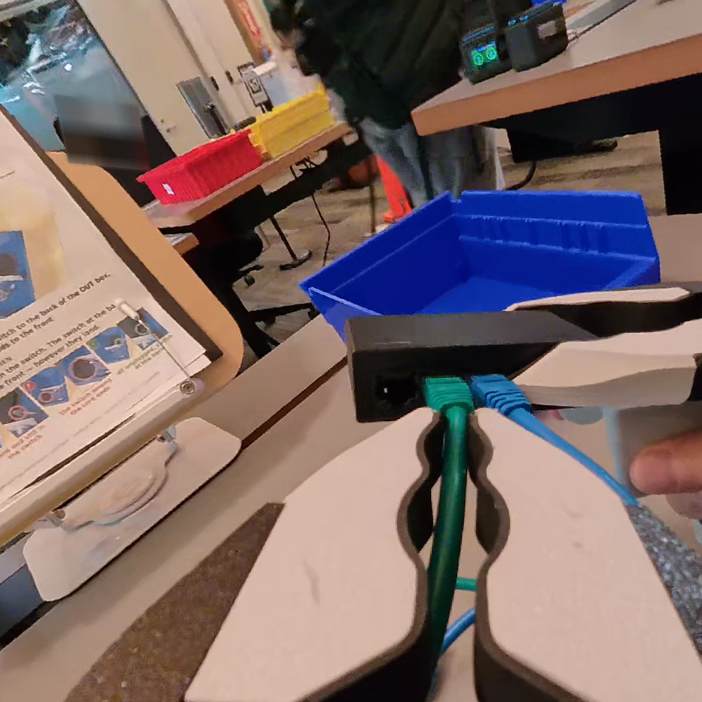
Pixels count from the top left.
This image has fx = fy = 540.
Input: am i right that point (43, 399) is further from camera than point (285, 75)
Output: No.
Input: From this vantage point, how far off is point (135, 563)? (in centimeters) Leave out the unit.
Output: 50.3
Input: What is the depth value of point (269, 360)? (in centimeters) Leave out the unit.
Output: 77.1
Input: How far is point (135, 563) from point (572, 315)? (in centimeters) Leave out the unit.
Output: 45.4
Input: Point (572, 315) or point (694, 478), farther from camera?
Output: point (572, 315)
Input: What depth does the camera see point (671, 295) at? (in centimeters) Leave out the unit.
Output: 21.0
